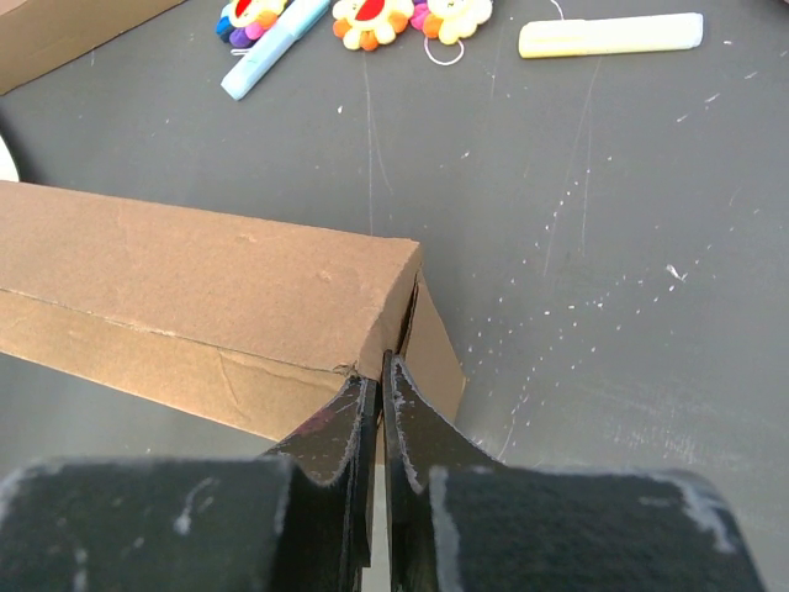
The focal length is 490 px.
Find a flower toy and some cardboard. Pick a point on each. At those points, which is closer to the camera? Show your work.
Flower toy: pixel (365, 24), depth: about 38.0 cm
Cardboard: pixel (237, 321), depth: about 14.8 cm
Comparison: 14.8 < 38.0
Answer: cardboard
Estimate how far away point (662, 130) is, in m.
0.321
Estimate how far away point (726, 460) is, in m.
0.276
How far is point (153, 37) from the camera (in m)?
0.461
